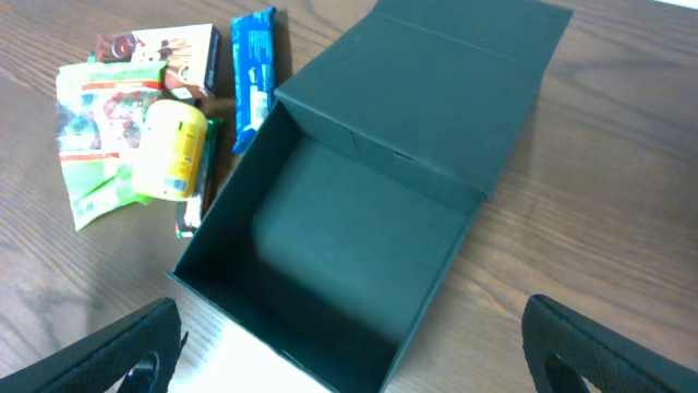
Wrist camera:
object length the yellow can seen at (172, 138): 9.5 cm.
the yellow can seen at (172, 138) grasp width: 5.6 cm.
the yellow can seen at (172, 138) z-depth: 33.5 cm.
